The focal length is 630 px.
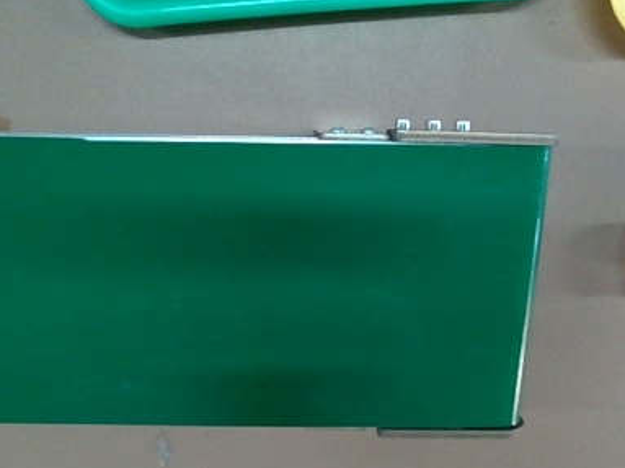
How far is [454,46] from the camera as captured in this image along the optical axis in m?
0.359

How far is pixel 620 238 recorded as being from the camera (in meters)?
0.381

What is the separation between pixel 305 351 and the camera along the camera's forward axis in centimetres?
32.0

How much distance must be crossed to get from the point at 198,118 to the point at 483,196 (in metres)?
0.167

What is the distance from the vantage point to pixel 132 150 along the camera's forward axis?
0.301 meters

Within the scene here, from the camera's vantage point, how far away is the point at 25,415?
0.326 metres

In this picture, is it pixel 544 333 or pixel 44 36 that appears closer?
pixel 44 36

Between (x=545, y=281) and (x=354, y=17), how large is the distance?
0.633 feet

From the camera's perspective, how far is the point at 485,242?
0.312m

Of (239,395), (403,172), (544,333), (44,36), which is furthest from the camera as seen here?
(544,333)

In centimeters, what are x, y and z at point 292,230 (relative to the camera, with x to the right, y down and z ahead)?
(-0.9, -0.1, 30.9)

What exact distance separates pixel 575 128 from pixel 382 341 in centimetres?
17.1

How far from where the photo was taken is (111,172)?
0.303 meters

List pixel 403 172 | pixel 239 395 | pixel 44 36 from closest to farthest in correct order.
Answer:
pixel 403 172
pixel 239 395
pixel 44 36

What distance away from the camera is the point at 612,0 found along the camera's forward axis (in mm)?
327

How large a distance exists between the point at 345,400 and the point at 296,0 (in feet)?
0.679

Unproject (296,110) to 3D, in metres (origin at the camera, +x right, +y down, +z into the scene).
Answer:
(-0.009, -0.069, 0.367)

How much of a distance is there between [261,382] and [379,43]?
0.643 feet

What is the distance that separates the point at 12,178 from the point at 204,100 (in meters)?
0.113

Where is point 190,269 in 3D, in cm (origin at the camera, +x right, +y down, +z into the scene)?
(-6.0, 1.8, 31.2)

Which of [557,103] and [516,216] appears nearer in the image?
[516,216]

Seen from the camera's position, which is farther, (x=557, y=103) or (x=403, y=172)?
(x=557, y=103)

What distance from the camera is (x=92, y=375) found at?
1.057 ft
